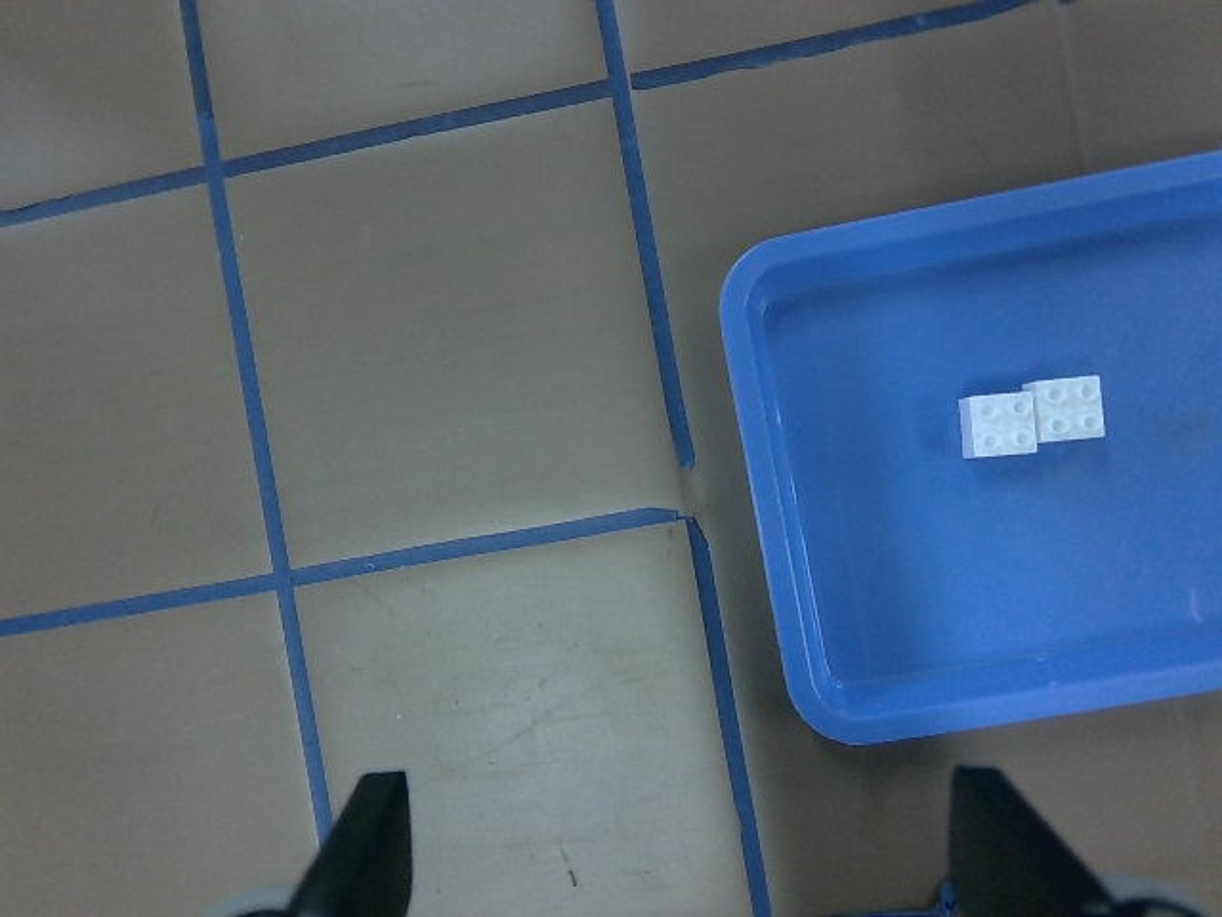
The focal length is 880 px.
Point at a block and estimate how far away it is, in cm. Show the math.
Pixel: (995, 421)
Edges: (961, 428), (1033, 422)
Size in the image = sqrt((1033 - 961)^2 + (428 - 422)^2) = 72 px
True size ≈ 3.6 cm
Depth = focal length * true size / size in the image = 880 * 3.6 / 72 = 44.0 cm
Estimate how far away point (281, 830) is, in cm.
51.7
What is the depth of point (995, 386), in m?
0.481
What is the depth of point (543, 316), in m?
0.502
